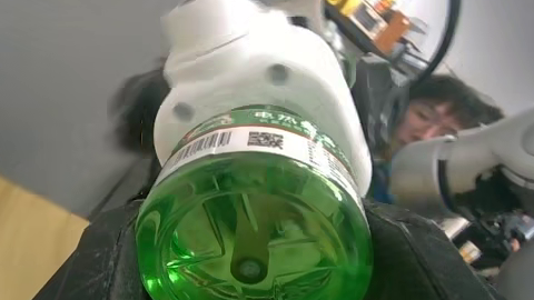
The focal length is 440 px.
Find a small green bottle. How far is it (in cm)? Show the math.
Pixel: (254, 246)
Edges: (138, 258), (361, 203)
Apparent size = sqrt((361 - 138)**2 + (258 - 203)**2) = 230 px
True size ~ 4.4 cm
Distance from the camera = focal length * true size / apparent size = 440 * 4.4 / 230 = 8.4 cm
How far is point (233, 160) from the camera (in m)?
0.077
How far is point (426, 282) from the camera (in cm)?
6.5
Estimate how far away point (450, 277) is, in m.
0.065
